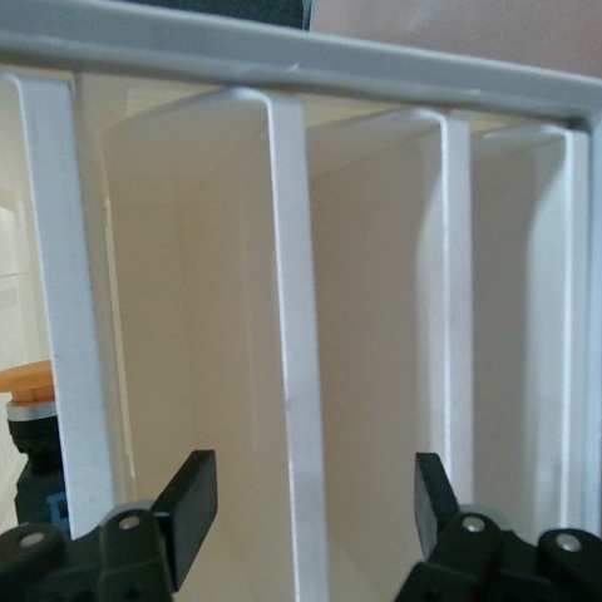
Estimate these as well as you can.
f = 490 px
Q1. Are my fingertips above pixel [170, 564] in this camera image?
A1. Yes

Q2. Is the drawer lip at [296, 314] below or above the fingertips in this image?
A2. Above

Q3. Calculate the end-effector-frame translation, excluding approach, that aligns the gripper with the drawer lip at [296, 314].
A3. Left by 5 mm, up by 60 mm

